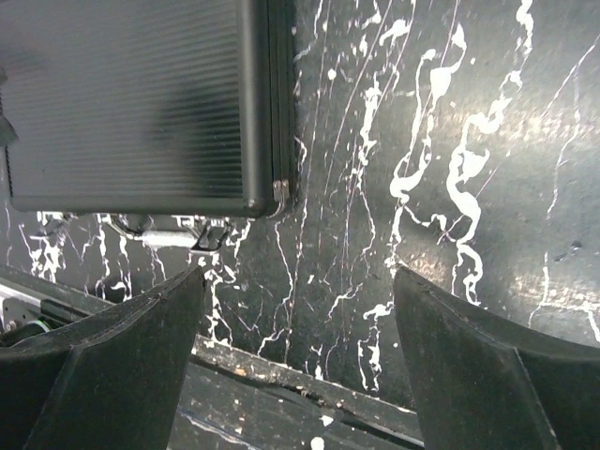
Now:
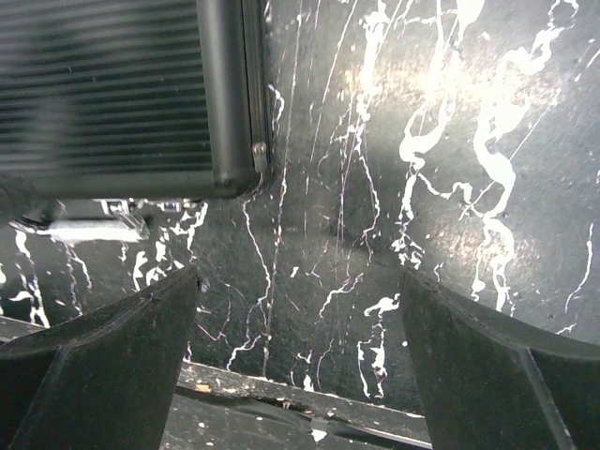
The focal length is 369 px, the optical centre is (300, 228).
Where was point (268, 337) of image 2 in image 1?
[289, 331]
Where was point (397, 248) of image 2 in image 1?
[388, 265]
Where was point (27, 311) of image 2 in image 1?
[121, 298]
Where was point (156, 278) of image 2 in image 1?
[209, 278]
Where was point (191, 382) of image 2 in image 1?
[232, 367]
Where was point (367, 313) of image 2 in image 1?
[365, 316]
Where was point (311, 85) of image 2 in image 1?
[326, 139]
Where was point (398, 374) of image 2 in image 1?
[391, 371]
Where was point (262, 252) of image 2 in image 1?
[288, 262]
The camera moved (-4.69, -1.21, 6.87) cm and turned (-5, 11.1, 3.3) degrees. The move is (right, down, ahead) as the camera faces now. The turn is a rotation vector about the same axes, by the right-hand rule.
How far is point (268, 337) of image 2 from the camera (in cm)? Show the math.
Match in image 1: (289, 331)
Lens distortion: small
Without the rotation = (289, 331) rotated by (5, -11.1, -3.3) degrees = (222, 301)
Shift in x = 222 - 268 = -46 px
Pixels from centre = 222 - 300 = -78 px
Depth = (focal length * move right - pixels from centre * move ahead) / shift = (369 * (-4.69) - (-78) * 6.87) / (-46) = (-1730.61 - (-535.86)) / (-46) = -1194.75 / (-46) = 26.0 cm
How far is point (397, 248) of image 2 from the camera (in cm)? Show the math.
Match in image 1: (388, 265)
Lens distortion: small
Without the rotation = (388, 265) rotated by (5, -11.1, -3.3) degrees = (316, 229)
Shift in x = 316 - 397 = -81 px
Pixels from centre = 316 - 300 = 16 px
Depth = (focal length * move right - pixels from centre * move ahead) / shift = (369 * (-4.69) - 16 * 6.87) / (-81) = (-1730.61 - 109.92) / (-81) = -1840.53 / (-81) = 22.7 cm
